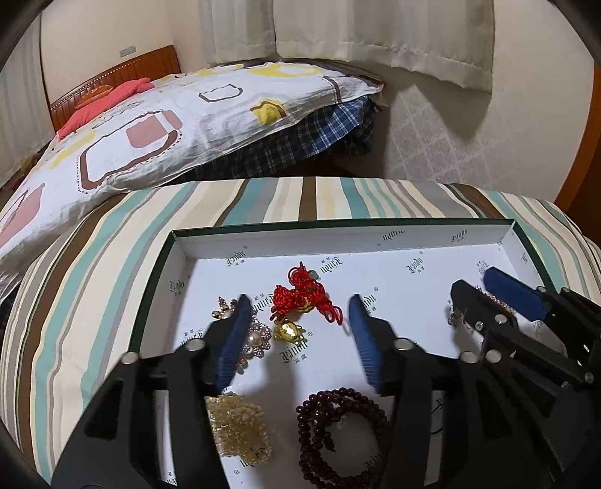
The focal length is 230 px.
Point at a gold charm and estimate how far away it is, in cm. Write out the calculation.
Pixel: (289, 331)
Edge pixels: (275, 327), (303, 335)
Span in the image = sqrt((303 - 275)^2 + (335 - 327)^2) = 29 px
True span: about 1.9 cm
Depth = focal length * true span / span in the image = 230 * 1.9 / 29 = 15.1 cm
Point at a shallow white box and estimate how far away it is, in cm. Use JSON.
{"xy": [403, 265], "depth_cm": 17.7}
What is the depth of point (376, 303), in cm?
15.7
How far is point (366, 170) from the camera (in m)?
0.976
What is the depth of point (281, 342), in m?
0.142
